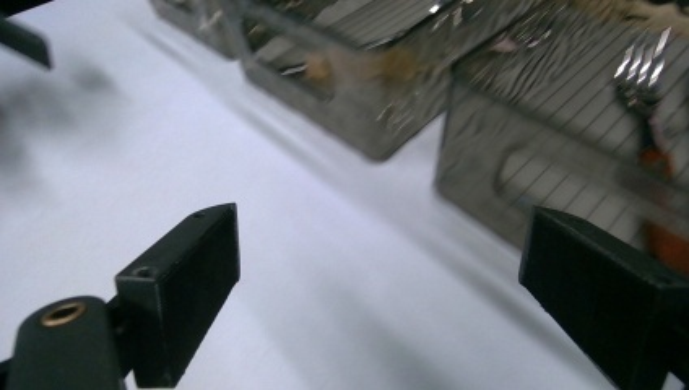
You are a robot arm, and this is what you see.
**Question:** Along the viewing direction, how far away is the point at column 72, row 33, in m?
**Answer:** 0.372m

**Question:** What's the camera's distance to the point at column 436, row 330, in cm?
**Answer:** 15.4cm

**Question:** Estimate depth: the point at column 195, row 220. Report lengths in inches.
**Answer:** 3.3in

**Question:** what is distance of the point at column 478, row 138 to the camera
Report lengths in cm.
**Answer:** 14.6cm

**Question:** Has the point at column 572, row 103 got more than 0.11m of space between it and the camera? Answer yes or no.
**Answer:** yes

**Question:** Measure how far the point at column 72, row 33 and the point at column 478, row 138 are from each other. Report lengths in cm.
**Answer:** 43.8cm

